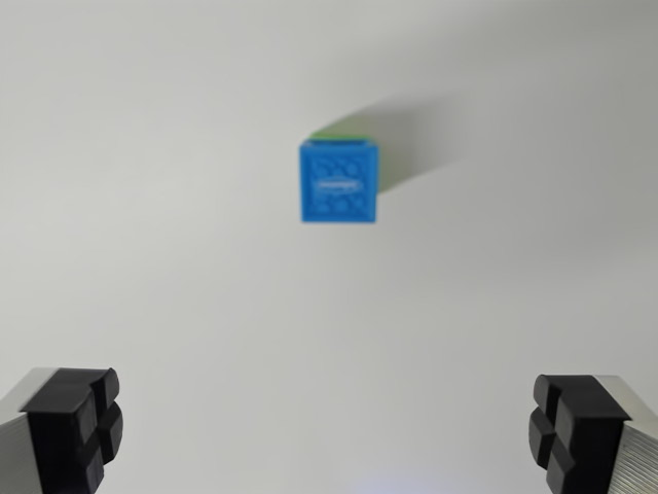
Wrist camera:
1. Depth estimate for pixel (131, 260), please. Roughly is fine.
Estimated at 19 inches.
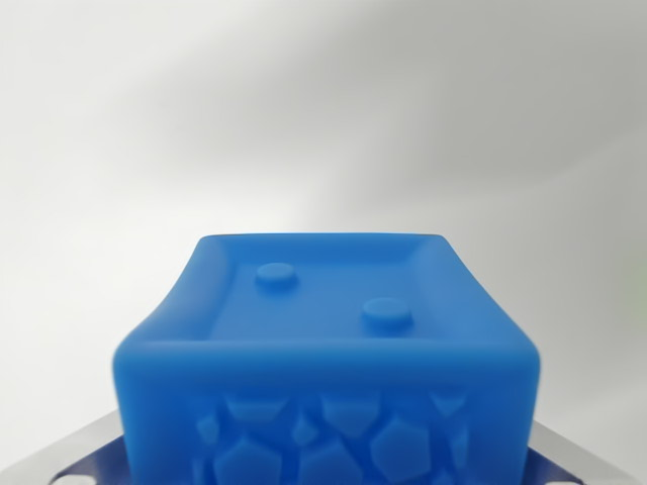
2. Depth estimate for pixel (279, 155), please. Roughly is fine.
Estimated at 8 inches.
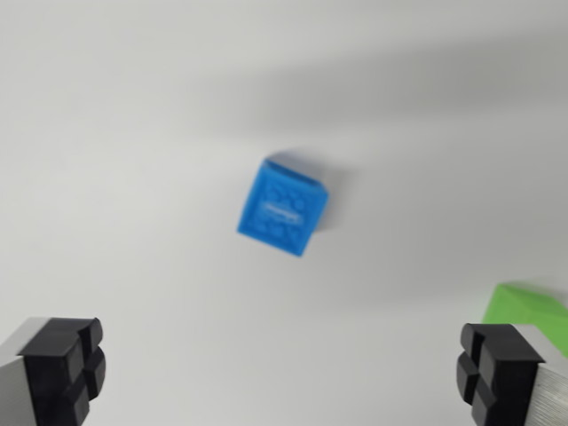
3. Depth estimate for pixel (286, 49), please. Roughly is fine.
Estimated at 14 inches.
